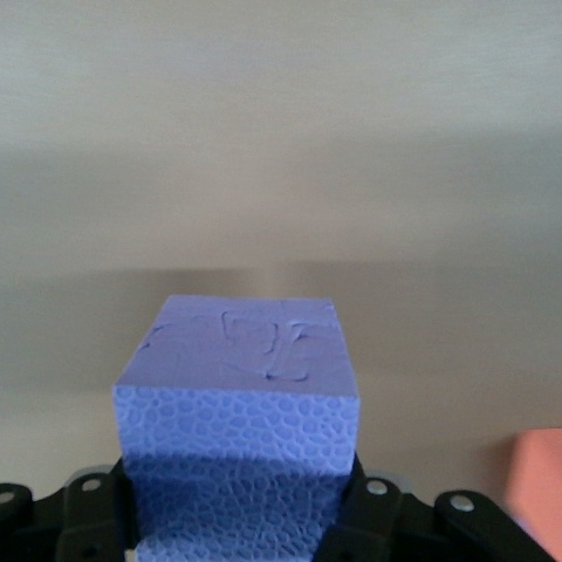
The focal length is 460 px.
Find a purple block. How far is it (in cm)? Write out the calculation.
Pixel: (238, 401)
Endpoints: (118, 428), (356, 428)
Apparent size = 356 - 118 = 238 px
Actual size ≈ 5.8 cm
Depth = focal length * actual size / apparent size = 460 * 5.8 / 238 = 11.2 cm
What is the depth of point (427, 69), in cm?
20.5
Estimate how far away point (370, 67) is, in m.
0.204
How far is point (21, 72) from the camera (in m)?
0.199
